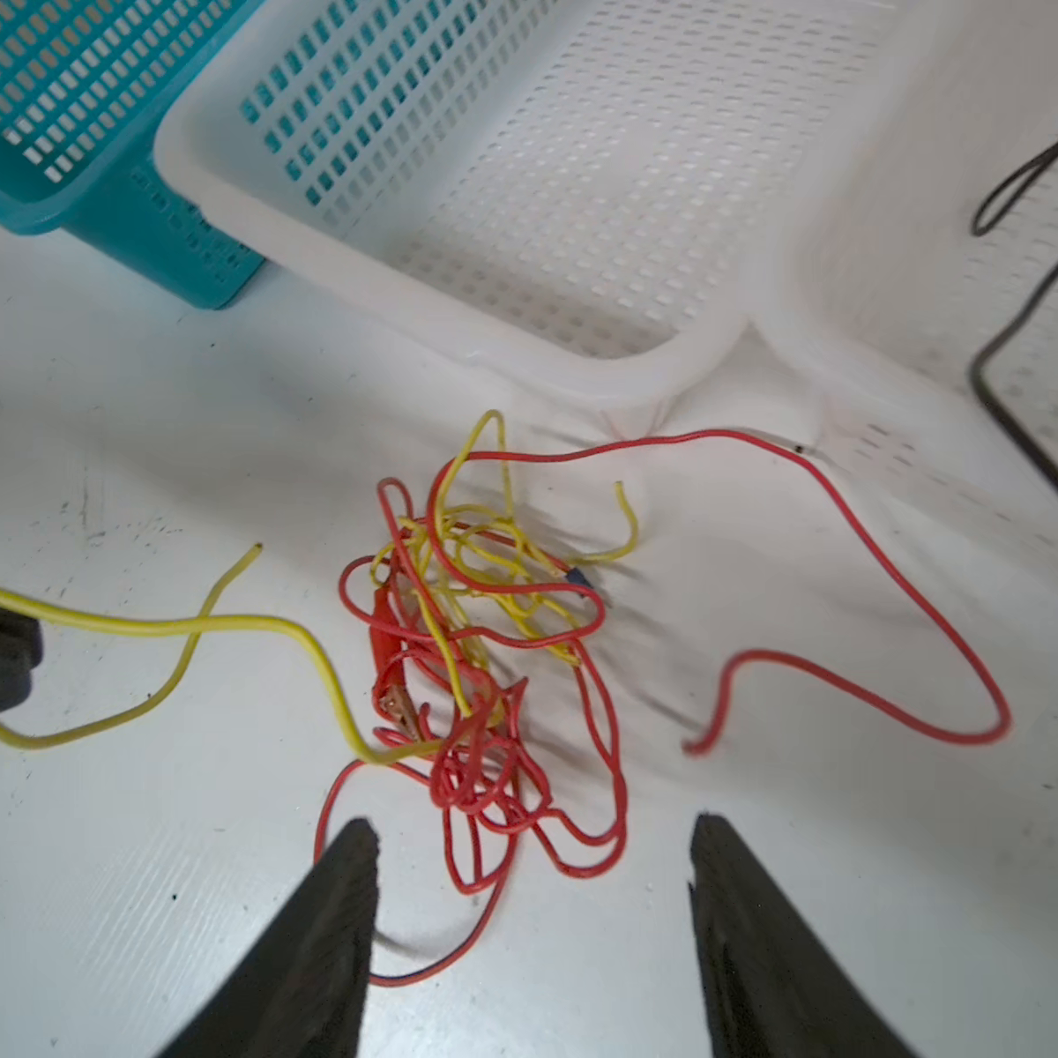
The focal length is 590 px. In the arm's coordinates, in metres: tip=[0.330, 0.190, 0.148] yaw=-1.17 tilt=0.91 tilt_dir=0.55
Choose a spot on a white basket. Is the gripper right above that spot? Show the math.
White basket: pixel (515, 170)
Spot straight below the gripper: (599, 822)
Gap right in the picture ≈ -0.030 m
Gap up in the picture ≈ 0.311 m
Picture right, in the arm's axes = (cos(yaw), sin(yaw)) = (cos(-1.17), sin(-1.17)) = (0.390, -0.921)
Picture up, in the arm's axes = (-sin(yaw), cos(yaw)) = (0.921, 0.390)
Move = gap right × picture right + gap up × picture up = -0.030 × (0.390, -0.921) + 0.311 × (0.921, 0.390) = (0.275, 0.149) m
Goal = tip + move = (0.330, 0.190) + (0.275, 0.149) = (0.605, 0.339) m
Length of the move = √(0.275² + 0.149²) = 0.313 m
Lined up (within 0.02 m)? 0.313 ≥ 0.02, so no
